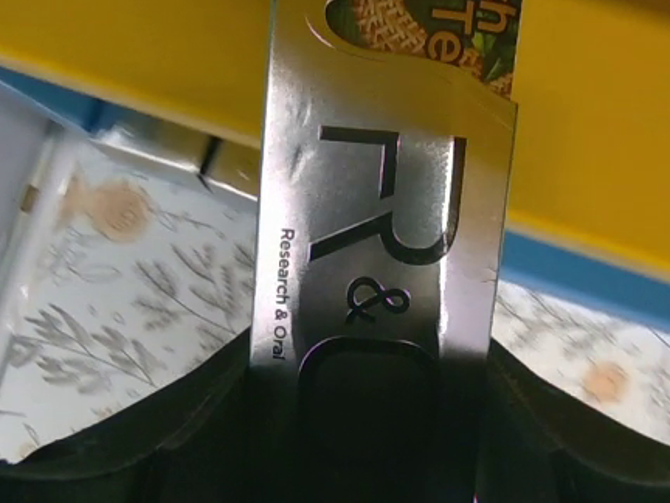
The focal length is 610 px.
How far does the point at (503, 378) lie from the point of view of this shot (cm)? 10.4
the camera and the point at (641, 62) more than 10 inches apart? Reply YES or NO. NO
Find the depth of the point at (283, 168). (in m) 0.111
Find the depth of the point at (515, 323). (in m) 0.285
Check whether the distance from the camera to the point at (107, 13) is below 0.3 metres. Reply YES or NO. YES
